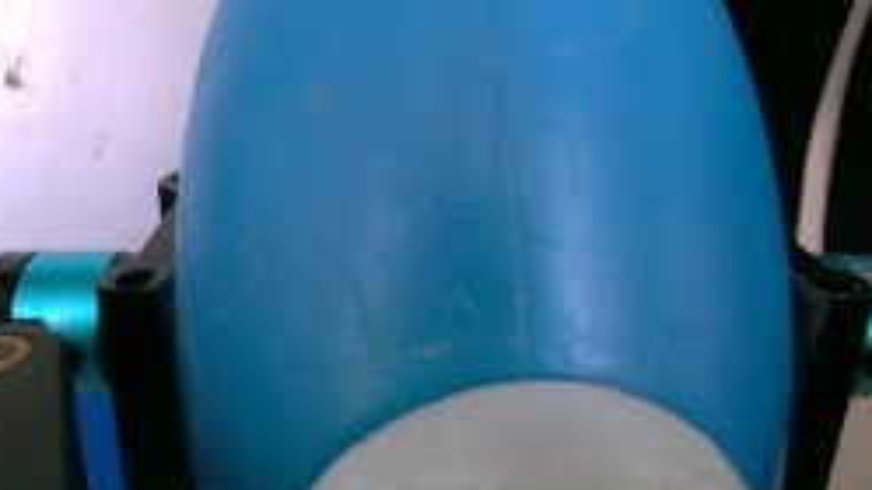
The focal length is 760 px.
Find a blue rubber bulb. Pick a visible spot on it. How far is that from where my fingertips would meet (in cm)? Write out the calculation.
Where the fingertips would meet: at (446, 246), depth ≈ 11.4 cm
Blue rubber bulb: at (481, 204), depth ≈ 7.0 cm
Ahead = object depth − fingertip depth = 7.0 − 11.4 = -4.4 cm
Right of the fingertips ≈ 0.0 cm
Down from the fingertips ≈ -0.7 cm
Distance = √(ahead² + right² + down²) = √((-4.4)² + 0.0² + (-0.7)²) = 4.5 cm
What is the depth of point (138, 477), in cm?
8.9
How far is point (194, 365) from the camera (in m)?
0.077
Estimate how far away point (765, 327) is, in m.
0.075
